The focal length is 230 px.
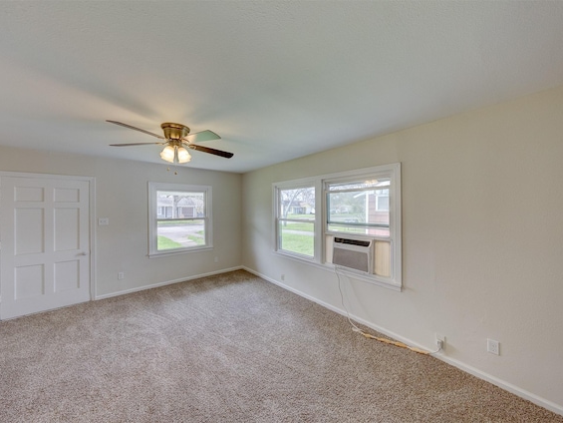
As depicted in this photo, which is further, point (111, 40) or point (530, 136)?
point (530, 136)

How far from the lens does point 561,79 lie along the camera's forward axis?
1542 millimetres

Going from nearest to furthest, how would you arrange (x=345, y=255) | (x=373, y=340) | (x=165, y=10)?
(x=165, y=10), (x=373, y=340), (x=345, y=255)

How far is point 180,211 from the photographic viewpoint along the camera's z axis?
4551 mm

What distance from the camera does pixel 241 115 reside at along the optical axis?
2022 millimetres

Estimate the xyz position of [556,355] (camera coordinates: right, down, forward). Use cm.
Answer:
(198, 104, 169)

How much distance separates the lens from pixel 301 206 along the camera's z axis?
3961 millimetres

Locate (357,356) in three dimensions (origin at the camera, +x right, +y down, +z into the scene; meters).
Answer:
(0.76, 1.45, 2.30)

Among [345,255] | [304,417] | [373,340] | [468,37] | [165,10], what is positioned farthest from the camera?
[345,255]

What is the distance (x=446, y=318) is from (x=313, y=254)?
1.85 metres

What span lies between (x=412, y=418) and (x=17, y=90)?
3.60 m

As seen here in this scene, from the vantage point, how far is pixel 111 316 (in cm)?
305

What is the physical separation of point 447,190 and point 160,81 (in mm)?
2545

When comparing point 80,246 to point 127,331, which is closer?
point 127,331

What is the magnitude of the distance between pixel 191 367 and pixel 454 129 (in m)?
3.30

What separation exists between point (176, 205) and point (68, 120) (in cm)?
255

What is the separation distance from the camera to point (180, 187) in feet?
14.6

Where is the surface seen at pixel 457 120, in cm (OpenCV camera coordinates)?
(160, -83, 210)

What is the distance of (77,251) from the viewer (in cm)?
345

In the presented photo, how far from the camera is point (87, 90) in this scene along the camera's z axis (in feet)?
5.09

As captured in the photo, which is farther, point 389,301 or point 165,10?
point 389,301

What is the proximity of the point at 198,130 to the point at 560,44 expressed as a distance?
2571 millimetres

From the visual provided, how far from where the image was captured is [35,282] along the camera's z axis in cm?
316
